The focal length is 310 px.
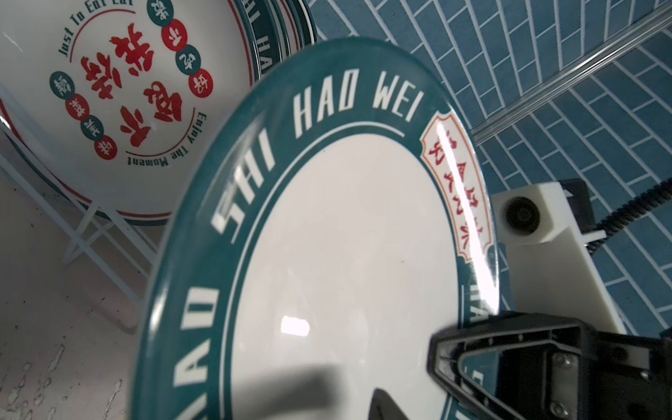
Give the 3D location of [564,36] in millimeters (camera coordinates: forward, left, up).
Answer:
(774, -469, 341)

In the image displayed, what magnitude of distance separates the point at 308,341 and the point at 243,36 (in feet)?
0.64

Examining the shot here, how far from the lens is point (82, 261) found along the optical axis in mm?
222

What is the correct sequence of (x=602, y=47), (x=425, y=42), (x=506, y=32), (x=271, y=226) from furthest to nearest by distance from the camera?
1. (x=602, y=47)
2. (x=506, y=32)
3. (x=425, y=42)
4. (x=271, y=226)

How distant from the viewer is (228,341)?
0.06 m

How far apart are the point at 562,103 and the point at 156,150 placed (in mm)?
951

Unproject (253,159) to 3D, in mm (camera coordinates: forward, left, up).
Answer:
(64, 18, 10)

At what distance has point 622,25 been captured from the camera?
0.80 meters

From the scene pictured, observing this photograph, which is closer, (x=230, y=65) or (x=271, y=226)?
(x=271, y=226)

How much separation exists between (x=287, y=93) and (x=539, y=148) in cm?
94.7

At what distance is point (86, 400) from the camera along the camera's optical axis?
18.5 centimetres

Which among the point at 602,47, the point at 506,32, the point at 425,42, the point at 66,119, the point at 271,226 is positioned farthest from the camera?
the point at 602,47

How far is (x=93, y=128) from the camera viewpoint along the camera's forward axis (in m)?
0.22

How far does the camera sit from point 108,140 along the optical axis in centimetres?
22.7

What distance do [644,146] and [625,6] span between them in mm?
267

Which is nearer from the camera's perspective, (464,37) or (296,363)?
(296,363)

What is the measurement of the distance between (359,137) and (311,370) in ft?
0.23

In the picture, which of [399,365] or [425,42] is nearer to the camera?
[399,365]

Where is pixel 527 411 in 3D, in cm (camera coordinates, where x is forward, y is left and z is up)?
(15.4, -8.4, -8.4)

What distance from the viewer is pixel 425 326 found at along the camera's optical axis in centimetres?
14.0

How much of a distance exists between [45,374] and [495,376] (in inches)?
10.37

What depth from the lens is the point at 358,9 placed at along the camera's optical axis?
0.55 meters

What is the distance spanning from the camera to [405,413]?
4.85 inches
